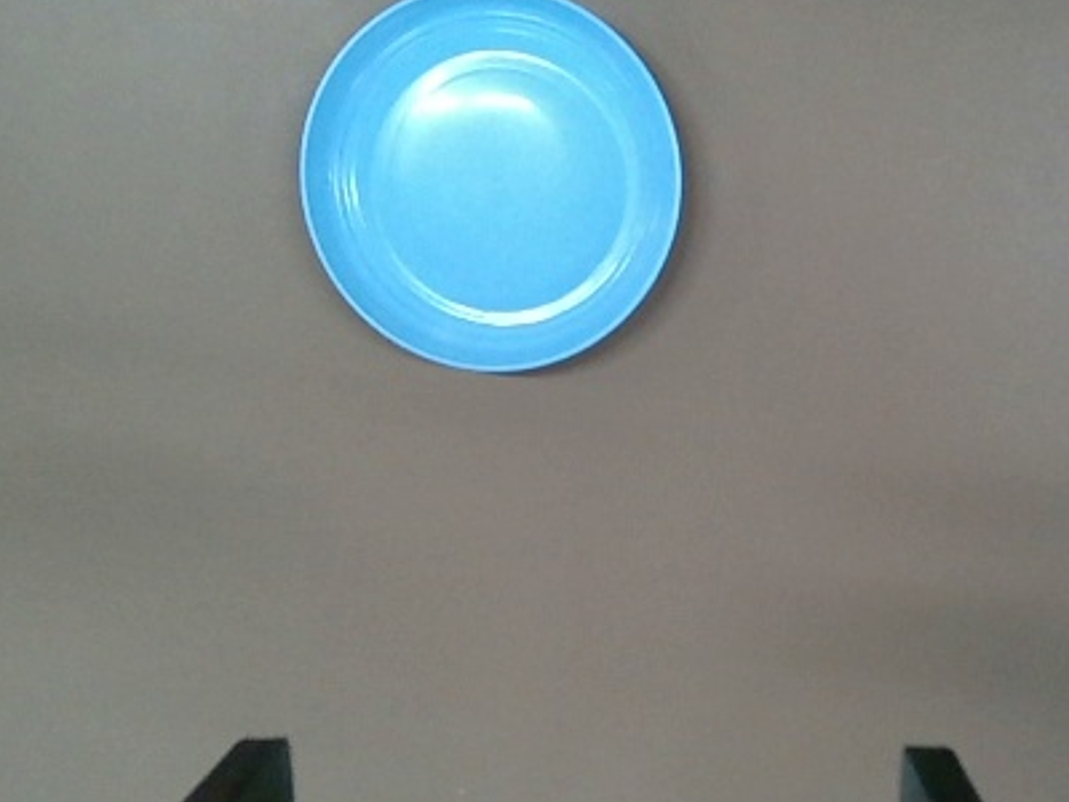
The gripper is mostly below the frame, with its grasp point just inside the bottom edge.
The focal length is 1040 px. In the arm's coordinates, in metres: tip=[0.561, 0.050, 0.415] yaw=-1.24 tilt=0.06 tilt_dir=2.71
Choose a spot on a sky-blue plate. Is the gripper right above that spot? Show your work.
Sky-blue plate: pixel (490, 177)
Where the gripper would land: (680, 382)
Offset right in the picture ≈ -0.099 m
Offset up in the picture ≈ 0.112 m
Picture right, in the arm's axes = (cos(yaw), sin(yaw)) = (cos(-1.24), sin(-1.24)) = (0.325, -0.946)
Picture up, in the arm's axes = (-sin(yaw), cos(yaw)) = (0.946, 0.325)
Move = offset right × picture right + offset up × picture up = -0.099 × (0.325, -0.946) + 0.112 × (0.946, 0.325) = (0.074, 0.130) m
Target = tip + move = (0.561, 0.050) + (0.074, 0.130) = (0.635, 0.180) m
Length of the move = √(0.074² + 0.130²) = 0.150 m
Lined up (within 0.02 m)? 0.150 ≥ 0.02, so no
